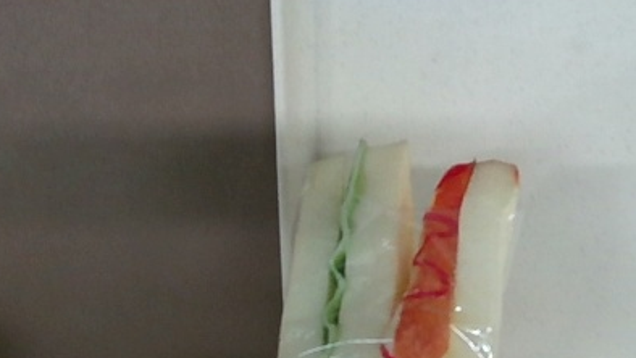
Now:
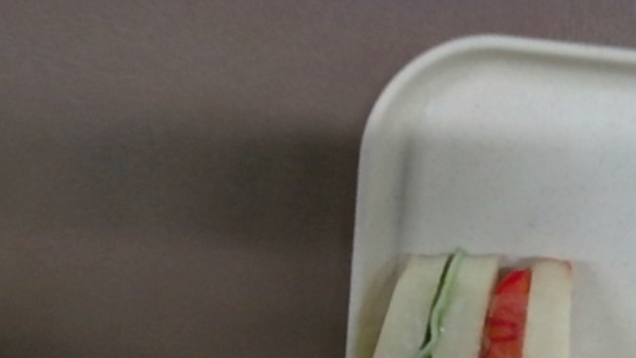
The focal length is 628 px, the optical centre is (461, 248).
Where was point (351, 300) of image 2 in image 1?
[279, 155]
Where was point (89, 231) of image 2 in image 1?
[19, 120]
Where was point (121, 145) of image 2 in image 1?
[41, 31]
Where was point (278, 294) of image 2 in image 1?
[211, 162]
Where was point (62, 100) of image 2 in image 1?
out of view
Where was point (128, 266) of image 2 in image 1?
[62, 152]
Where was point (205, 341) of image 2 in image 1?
[147, 216]
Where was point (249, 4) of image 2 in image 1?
out of view
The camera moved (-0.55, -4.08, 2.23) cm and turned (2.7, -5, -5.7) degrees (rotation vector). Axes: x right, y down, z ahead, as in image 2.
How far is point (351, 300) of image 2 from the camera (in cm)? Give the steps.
In image 1: (279, 155)
Lens distortion: small
Without the rotation = (279, 155) rotated by (-2.7, 5, 5.7) degrees = (346, 172)
Shift in y = 172 - 300 = -128 px
Pixels from centre = 172 - 248 = -76 px
Depth = (focal length * move down - pixels from centre * move ahead) / shift = (628 * (-4.08) - (-76) * 2.23) / (-128) = (-2562.24 - (-169.48)) / (-128) = -2392.76 / (-128) = 18.7 cm
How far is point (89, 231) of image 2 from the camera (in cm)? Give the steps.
In image 1: (19, 120)
Lens distortion: small
Without the rotation = (19, 120) rotated by (-2.7, 5, 5.7) degrees = (112, 119)
Shift in y = 119 - 231 = -112 px
Pixels from centre = 119 - 248 = -129 px
Depth = (focal length * move down - pixels from centre * move ahead) / shift = (628 * (-4.08) - (-129) * 2.23) / (-112) = (-2562.24 - (-287.67)) / (-112) = -2274.57 / (-112) = 20.3 cm
